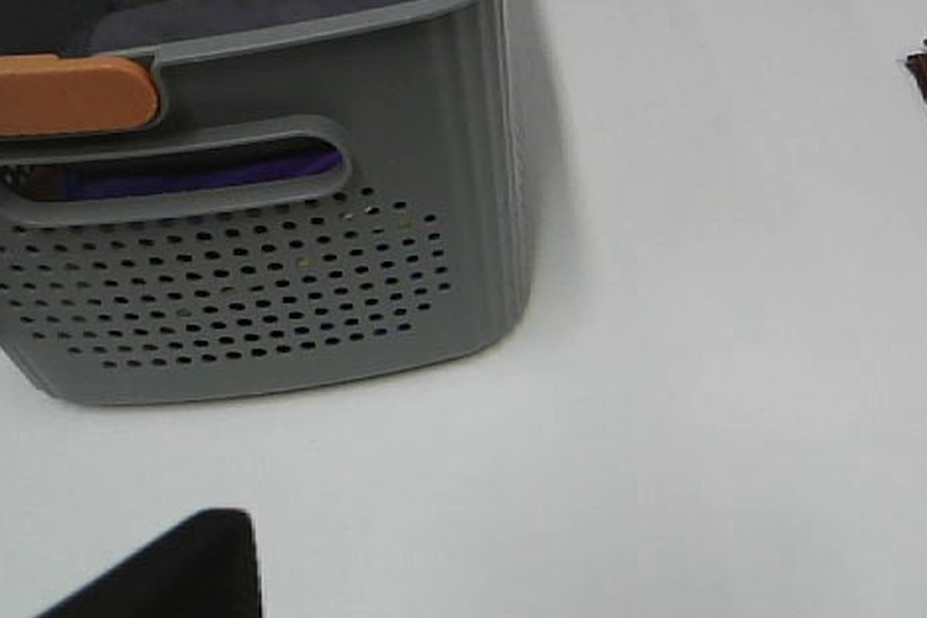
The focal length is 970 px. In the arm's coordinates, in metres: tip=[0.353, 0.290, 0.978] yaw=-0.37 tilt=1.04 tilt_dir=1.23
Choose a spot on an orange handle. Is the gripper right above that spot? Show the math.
Orange handle: at (62, 90)
Going straight down, the gripper lands: below the picture
Gap right in the picture ≈ -0.158 m
Gap up in the picture ≈ 0.179 m
Picture right, in the arm's axes = (cos(yaw), sin(yaw)) = (cos(-0.37), sin(-0.37)) = (0.932, -0.362)
Picture up, in the arm's axes = (-sin(yaw), cos(yaw)) = (0.362, 0.932)
Move = gap right × picture right + gap up × picture up = -0.158 × (0.932, -0.362) + 0.179 × (0.362, 0.932) = (-0.082, 0.224) m
Goal = tip + move = (0.353, 0.290) + (-0.082, 0.224) = (0.271, 0.514) m
Length of the move = √((-0.082)² + 0.224²) = 0.239 m
Lined up (within 0.02 m)? 0.239 ≥ 0.02, so no
